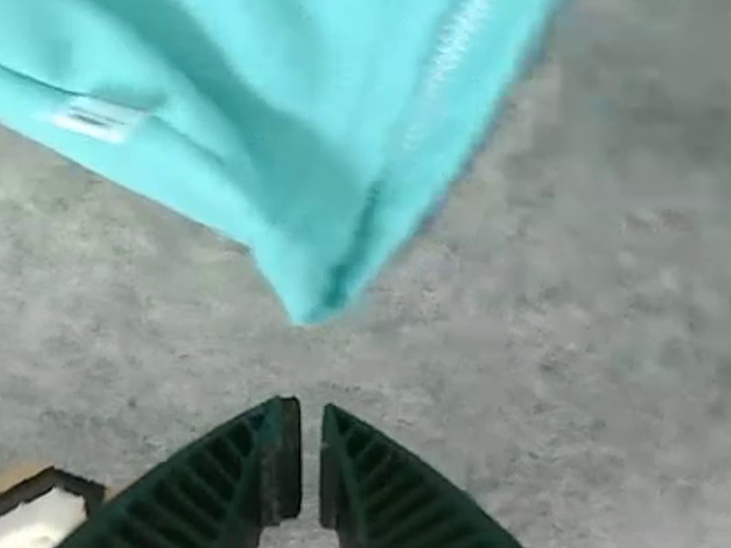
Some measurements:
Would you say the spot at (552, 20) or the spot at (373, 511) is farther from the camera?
spot at (552, 20)

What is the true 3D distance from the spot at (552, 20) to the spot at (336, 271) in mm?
78

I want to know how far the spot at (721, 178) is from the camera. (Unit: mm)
185

